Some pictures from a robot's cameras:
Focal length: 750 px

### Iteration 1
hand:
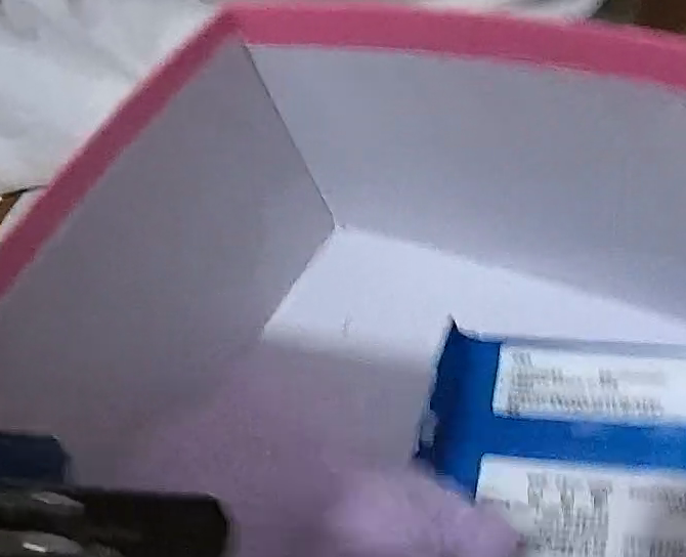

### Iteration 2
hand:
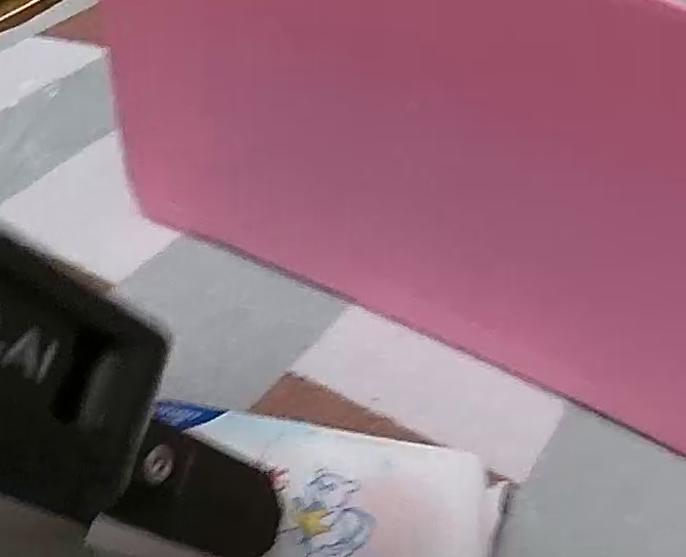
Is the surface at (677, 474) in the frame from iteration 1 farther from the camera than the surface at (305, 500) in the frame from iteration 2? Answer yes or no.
Yes
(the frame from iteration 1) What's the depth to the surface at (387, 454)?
24cm
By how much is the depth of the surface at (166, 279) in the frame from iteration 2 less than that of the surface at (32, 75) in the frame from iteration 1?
14cm
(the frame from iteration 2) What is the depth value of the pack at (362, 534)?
14cm
